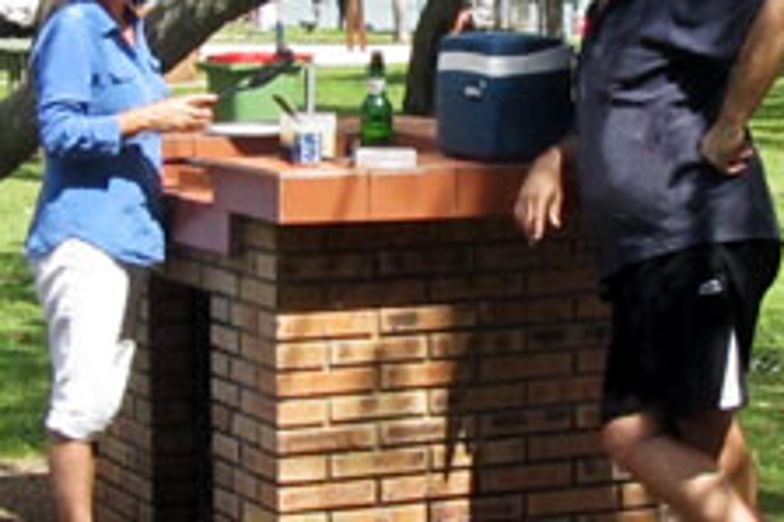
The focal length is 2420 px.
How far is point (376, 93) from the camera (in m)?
6.043
